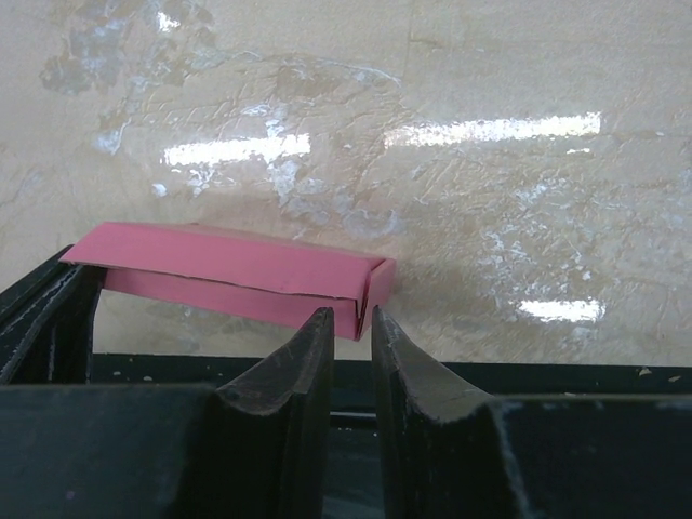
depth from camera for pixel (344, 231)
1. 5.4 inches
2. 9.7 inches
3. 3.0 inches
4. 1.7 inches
2
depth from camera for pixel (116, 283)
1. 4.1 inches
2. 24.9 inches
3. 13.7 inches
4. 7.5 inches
4
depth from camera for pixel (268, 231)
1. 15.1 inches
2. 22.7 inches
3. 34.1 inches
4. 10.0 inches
4
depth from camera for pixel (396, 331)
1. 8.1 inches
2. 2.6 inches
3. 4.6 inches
3
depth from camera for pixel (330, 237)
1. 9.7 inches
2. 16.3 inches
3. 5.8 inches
1
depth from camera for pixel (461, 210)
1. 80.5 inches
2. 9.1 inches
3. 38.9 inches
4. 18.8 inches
2
